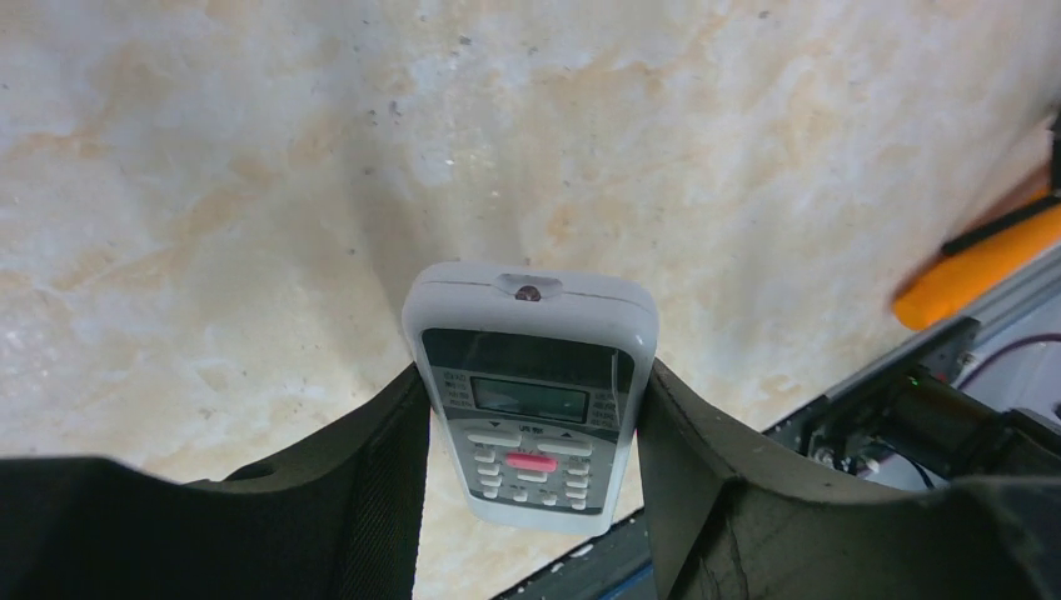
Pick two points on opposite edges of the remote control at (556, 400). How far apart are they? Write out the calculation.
Actual span ≈ 5.1 cm
Opposite edges: (426, 384), (637, 410)
Span in pixels = √((637 − 426)² + (410 − 384)²) = 213 px
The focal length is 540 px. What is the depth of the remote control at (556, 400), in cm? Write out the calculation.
Distance from the camera = focal length × actual span / span in pixels = 540 × 5.1 / 213 = 12.9 cm
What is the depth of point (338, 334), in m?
0.179
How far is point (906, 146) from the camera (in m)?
0.290
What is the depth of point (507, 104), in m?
0.171
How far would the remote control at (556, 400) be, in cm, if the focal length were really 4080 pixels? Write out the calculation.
Distance from the camera = focal length × actual span / span in pixels = 4080 × 5.1 / 213 = 97.7 cm
